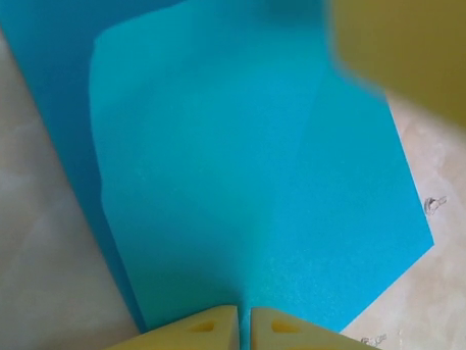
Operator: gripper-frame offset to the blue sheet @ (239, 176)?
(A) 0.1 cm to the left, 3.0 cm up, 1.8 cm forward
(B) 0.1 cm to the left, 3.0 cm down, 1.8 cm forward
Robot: (A)
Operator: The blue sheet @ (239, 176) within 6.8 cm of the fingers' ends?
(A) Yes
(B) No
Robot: (A)
